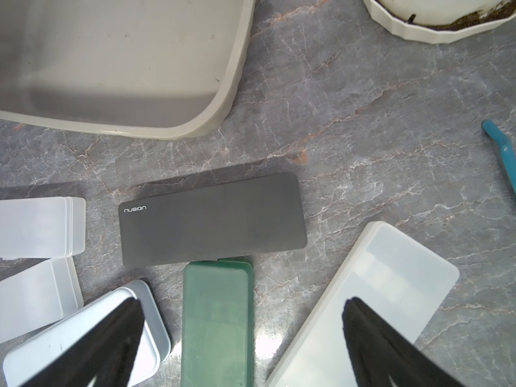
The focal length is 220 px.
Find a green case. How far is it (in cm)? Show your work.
Position in the image: (218, 285)
Edge pixels: (182, 322), (252, 323)
Apparent size = sqrt((252 - 182)^2 + (323 - 322)^2) = 70 px
True size ≈ 7.1 cm
Depth = focal length * true size / apparent size = 220 * 7.1 / 70 = 22.3 cm
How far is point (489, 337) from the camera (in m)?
0.185
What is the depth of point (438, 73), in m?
0.204
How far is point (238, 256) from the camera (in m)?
0.231
